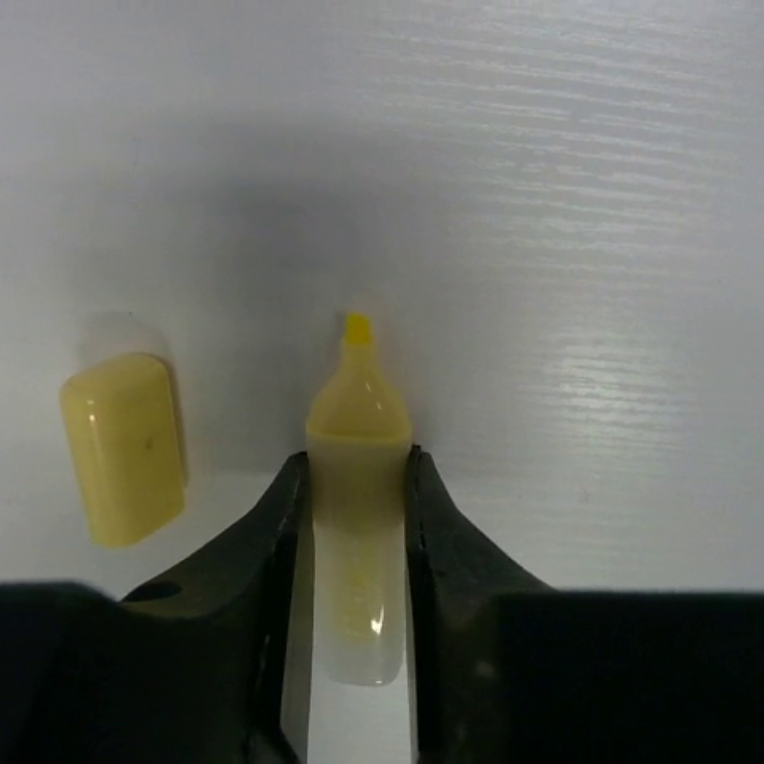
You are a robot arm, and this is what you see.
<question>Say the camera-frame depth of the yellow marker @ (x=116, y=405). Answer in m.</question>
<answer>roughly 0.130 m</answer>
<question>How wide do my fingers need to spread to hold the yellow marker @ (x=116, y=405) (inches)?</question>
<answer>roughly 0.8 in</answer>
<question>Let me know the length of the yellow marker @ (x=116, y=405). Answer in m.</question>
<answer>roughly 0.041 m</answer>
